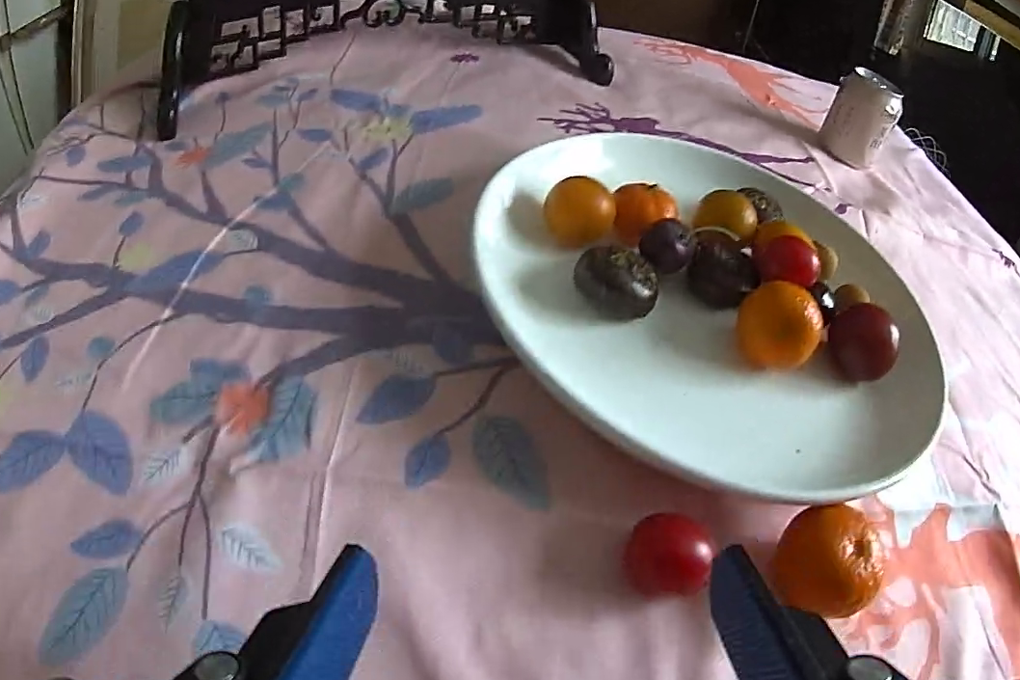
Panning which way, left or right, would be sensible if you want the red tomato-like fruit at pixel <666, 558> centred in the shot?
Answer: right
Picture a shutter sliding down over the image from the top. Which gets covered first: the red tomato-like fruit at pixel <666, 558> or the dark fruit at pixel <613, 275>?
Answer: the dark fruit
Reading the photo right to left like a line of Arabic text, do you come to the red tomato-like fruit at pixel <666, 558> before or after the photo's centre?
Answer: before
